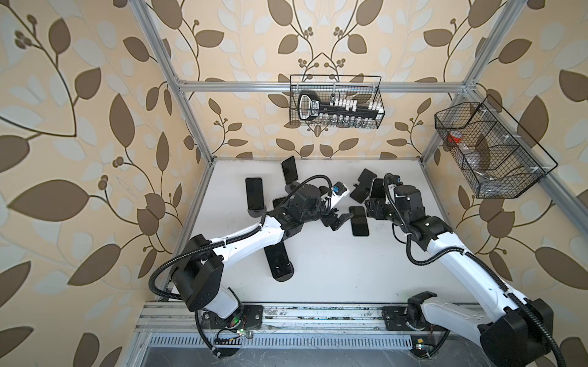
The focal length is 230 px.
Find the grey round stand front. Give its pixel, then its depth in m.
(284, 277), 0.787 m
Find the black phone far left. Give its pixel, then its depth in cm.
(255, 197), 94.8 cm
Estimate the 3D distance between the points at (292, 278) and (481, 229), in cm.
75.5
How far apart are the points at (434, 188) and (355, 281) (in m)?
0.677
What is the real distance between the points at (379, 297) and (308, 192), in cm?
50.6
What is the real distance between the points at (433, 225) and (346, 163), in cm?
69.6
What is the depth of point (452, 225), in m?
1.032
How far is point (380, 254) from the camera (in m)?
0.893
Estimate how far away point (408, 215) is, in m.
0.592
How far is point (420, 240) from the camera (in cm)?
55.8
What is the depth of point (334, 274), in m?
0.845
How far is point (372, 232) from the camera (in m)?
0.951
